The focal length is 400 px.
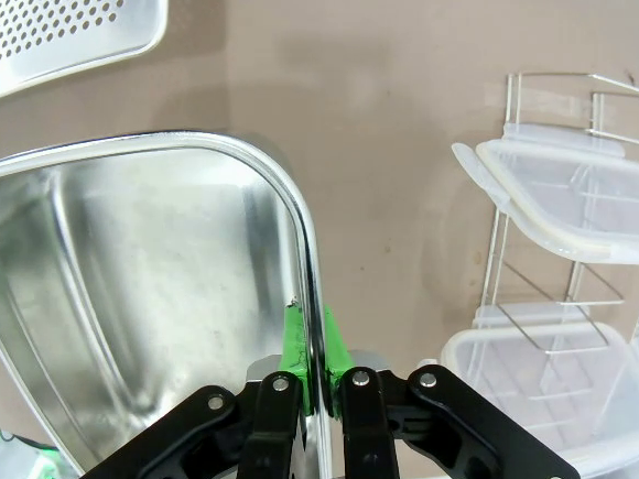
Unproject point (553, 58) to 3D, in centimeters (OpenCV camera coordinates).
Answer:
(19.1, -14.9, 26.7)

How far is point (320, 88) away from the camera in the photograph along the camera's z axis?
28.4 cm

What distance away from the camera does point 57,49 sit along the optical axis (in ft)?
0.888

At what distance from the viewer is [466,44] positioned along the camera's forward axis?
0.881 feet

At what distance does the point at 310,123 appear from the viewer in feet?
0.959

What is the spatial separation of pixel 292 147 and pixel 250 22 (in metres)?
0.102

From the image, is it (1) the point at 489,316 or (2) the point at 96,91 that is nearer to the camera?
(2) the point at 96,91

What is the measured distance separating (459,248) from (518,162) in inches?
3.42

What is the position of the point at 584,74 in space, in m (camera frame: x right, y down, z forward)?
(0.224, -0.141, 0.268)

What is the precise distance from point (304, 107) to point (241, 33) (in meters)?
0.075

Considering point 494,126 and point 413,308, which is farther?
point 413,308

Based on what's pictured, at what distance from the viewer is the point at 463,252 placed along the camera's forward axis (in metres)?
0.321

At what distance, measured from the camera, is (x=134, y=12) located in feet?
0.865

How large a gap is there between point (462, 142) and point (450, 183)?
34mm

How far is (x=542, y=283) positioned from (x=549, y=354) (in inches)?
3.13

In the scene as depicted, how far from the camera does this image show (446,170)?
0.300 meters

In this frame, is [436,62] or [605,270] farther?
[605,270]

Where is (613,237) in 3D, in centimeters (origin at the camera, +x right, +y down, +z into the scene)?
(13.9, -0.2, 15.5)

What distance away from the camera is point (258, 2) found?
263 mm

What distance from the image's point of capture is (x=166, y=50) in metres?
0.274

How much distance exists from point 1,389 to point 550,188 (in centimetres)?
68.7
